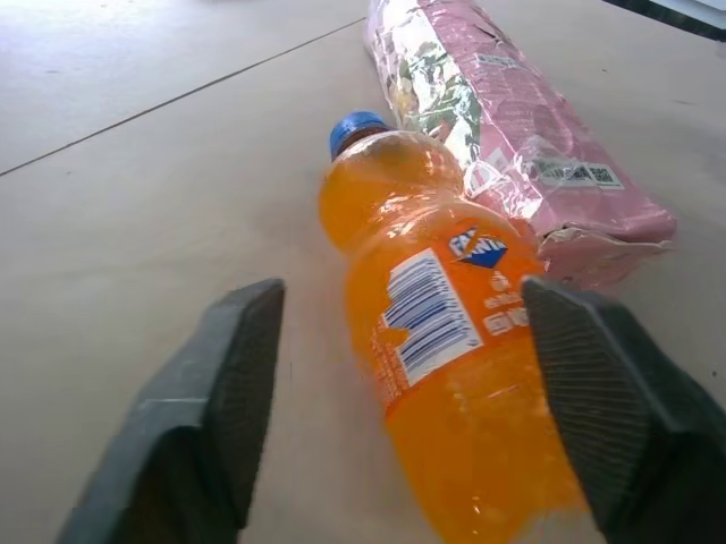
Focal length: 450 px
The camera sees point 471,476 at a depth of 9 centimeters.
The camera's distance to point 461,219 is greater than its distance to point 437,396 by 3 centimeters.
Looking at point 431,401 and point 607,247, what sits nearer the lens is point 431,401.
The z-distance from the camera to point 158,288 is 16 centimeters.
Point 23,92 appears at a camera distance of 22 centimeters.
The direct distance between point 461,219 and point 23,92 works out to 23 centimeters.
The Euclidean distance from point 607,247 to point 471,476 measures 10 centimeters.
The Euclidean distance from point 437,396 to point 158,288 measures 11 centimeters.
